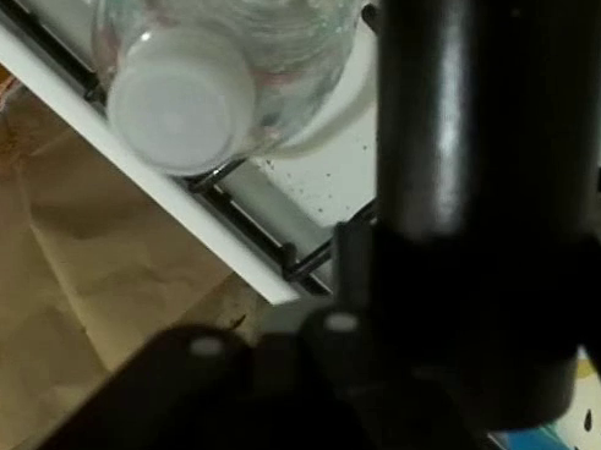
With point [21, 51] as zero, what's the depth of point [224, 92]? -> -207 millimeters.
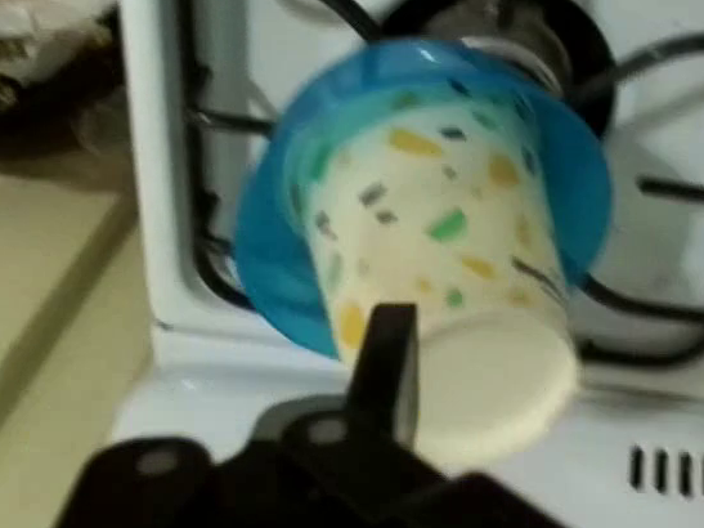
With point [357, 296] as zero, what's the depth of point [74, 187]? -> 426 millimeters.
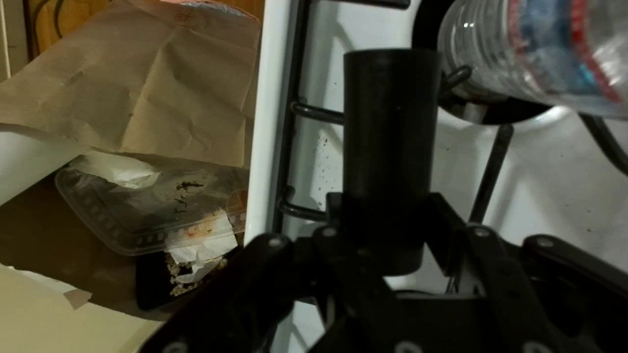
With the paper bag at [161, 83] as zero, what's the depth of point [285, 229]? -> -121 millimeters.
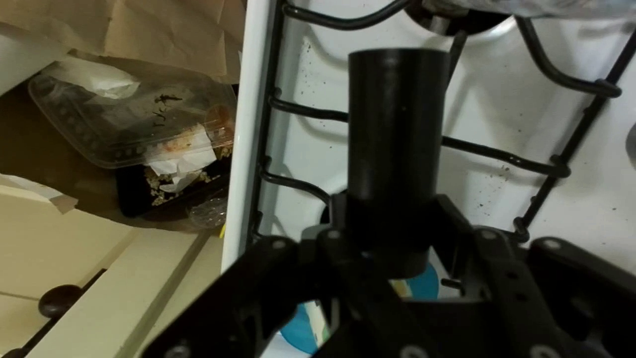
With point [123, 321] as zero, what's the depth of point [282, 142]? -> -134 millimeters.
